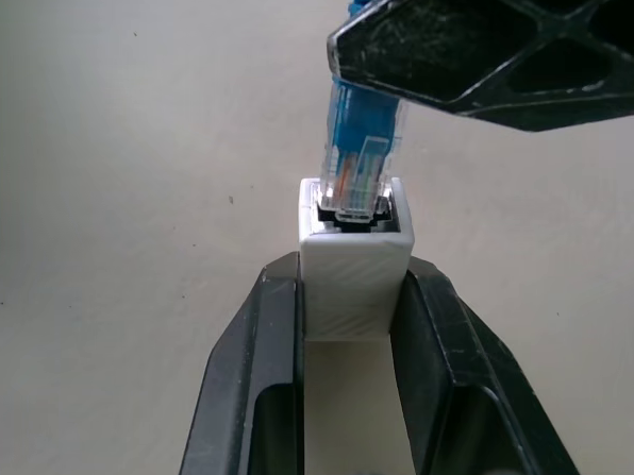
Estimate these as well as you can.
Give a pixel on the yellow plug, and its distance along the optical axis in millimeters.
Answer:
Not in view.
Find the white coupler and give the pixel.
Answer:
354,275
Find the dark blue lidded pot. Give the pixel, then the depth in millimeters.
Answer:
Not in this picture.
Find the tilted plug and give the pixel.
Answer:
356,179
